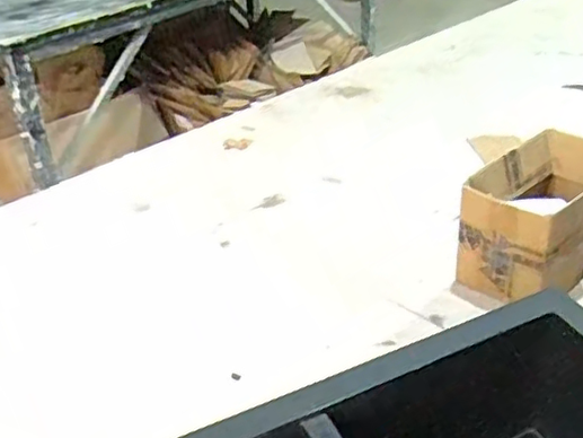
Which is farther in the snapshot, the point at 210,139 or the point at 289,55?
the point at 289,55

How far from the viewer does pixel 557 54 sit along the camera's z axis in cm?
153.6

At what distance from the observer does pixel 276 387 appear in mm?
836

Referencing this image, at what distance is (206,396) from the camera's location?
84.0 centimetres

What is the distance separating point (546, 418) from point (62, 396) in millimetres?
543

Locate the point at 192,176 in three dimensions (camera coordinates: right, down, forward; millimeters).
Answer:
(-162, -70, 1238)

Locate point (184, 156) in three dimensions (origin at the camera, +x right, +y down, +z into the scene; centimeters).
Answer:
(-18.3, -10.9, 129.8)

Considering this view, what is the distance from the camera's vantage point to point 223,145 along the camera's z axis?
1.323 meters

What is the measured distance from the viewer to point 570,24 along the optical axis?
169.0 cm

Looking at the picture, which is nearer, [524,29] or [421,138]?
[421,138]

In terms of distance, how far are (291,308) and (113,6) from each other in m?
1.553

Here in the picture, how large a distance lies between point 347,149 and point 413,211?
25.8cm

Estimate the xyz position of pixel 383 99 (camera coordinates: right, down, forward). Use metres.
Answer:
(0.188, -0.241, 1.441)

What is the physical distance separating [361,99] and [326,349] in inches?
27.97

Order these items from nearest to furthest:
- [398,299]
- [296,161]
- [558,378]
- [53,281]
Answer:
[558,378]
[398,299]
[53,281]
[296,161]

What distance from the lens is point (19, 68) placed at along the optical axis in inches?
79.11

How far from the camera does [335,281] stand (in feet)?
3.208

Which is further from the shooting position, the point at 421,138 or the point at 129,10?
the point at 129,10

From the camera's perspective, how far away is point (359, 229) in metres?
1.097

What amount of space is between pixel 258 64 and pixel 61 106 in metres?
0.764

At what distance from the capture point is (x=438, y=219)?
43.06 inches

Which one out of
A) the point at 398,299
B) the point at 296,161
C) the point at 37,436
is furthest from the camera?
the point at 296,161

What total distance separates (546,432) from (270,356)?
13.63 inches
